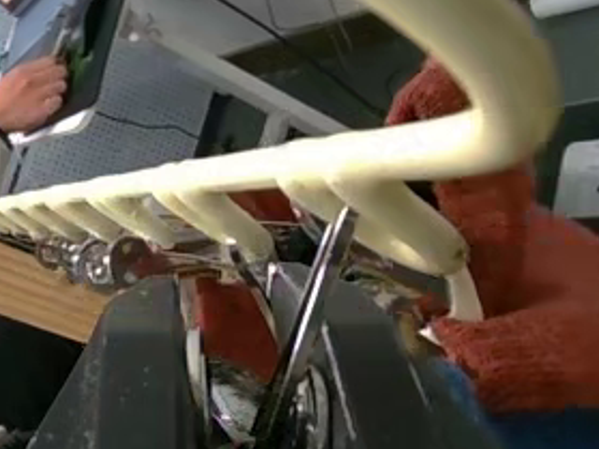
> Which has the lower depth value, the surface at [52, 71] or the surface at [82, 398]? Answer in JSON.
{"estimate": "surface at [82, 398]"}
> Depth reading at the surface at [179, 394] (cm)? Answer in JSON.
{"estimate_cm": 7.0}
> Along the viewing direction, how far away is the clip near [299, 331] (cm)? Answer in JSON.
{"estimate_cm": 7.9}
